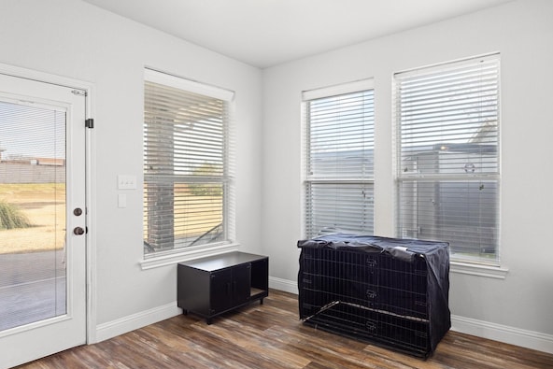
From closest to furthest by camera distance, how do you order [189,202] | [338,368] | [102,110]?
[338,368] → [102,110] → [189,202]

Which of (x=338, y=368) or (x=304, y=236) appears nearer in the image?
(x=338, y=368)

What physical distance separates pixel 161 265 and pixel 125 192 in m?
0.78

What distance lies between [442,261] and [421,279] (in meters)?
0.30

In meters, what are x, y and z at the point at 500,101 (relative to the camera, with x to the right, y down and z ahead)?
(1.83, -0.68, 3.10)

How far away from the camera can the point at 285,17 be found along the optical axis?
10.6 ft

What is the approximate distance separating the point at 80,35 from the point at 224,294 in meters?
2.51

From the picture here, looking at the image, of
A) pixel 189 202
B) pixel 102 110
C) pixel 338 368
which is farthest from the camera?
pixel 189 202

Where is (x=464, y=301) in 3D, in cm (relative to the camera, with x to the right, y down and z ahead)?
(161, 100, 324)

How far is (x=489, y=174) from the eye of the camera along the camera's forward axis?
3.17 metres

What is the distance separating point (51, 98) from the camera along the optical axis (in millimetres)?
2740

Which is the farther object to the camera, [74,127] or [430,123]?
[430,123]

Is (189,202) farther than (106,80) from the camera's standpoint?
Yes

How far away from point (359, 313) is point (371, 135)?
1.73 m

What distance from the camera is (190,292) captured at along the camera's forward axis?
11.6 feet

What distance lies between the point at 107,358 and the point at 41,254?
902mm

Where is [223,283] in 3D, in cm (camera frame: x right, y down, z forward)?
(-49, 92, 345)

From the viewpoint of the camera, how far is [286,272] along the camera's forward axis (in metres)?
4.43

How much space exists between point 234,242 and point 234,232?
0.39 ft

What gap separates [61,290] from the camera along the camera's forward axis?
9.19 ft

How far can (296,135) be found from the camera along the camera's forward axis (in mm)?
4350

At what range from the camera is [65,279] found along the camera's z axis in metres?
2.82

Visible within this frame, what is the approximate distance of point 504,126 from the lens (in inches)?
121
